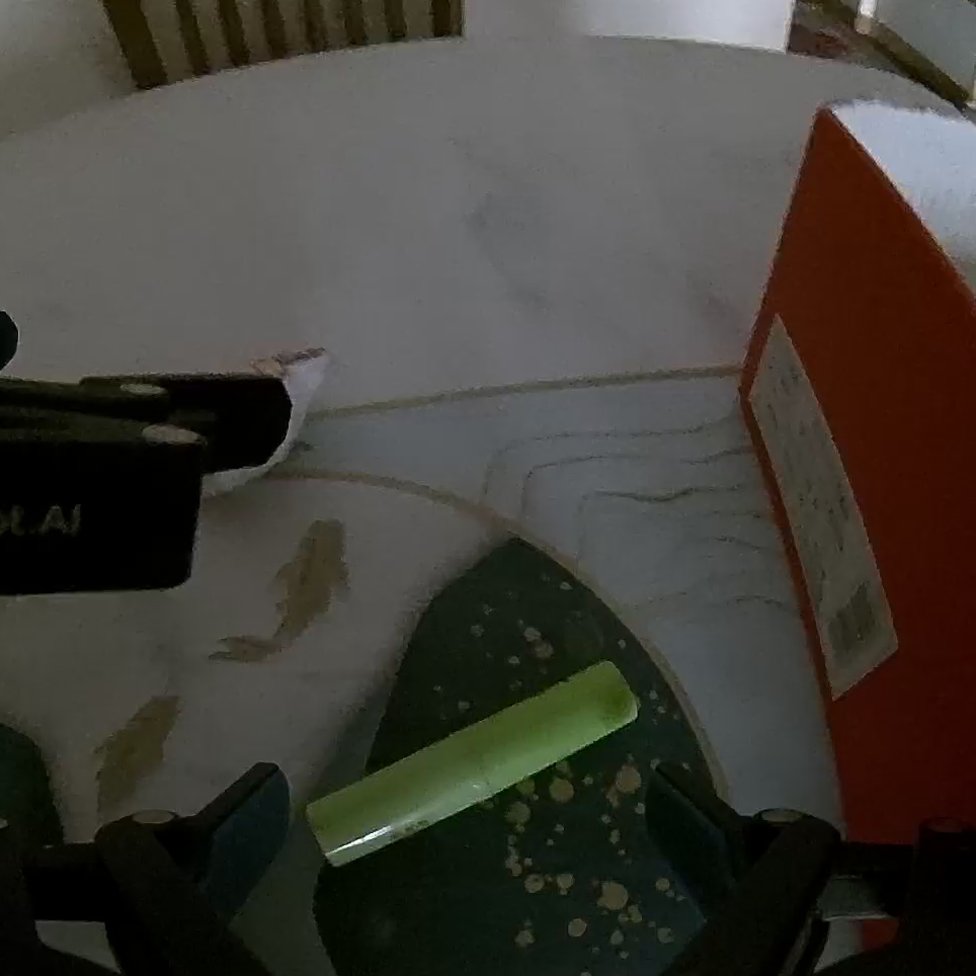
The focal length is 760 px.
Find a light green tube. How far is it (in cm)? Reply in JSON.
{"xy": [477, 762], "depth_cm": 17.2}
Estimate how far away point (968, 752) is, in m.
0.12
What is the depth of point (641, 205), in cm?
28.8
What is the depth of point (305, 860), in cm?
18.0
